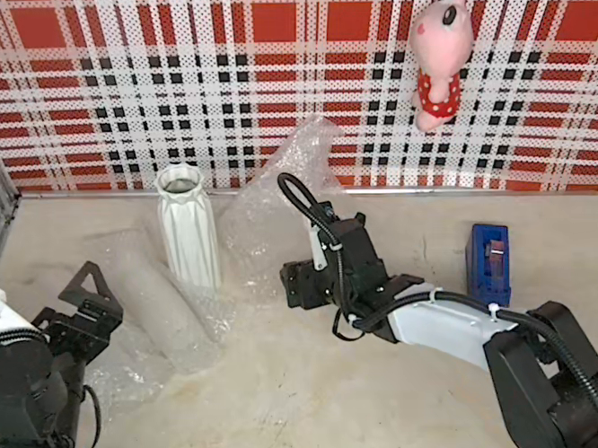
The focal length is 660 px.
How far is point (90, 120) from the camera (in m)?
1.16
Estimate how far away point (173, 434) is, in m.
0.94
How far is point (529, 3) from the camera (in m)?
0.99
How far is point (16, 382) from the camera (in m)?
0.56
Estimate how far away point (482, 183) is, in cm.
127.7
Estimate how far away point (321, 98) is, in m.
1.14
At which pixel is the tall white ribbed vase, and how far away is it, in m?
(186, 221), 0.942 m
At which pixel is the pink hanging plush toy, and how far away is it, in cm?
(442, 26), 91.7 cm
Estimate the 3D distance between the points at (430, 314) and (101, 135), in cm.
73.9
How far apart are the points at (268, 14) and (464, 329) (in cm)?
60.1
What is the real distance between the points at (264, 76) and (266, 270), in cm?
32.3
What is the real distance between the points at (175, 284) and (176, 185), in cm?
16.8
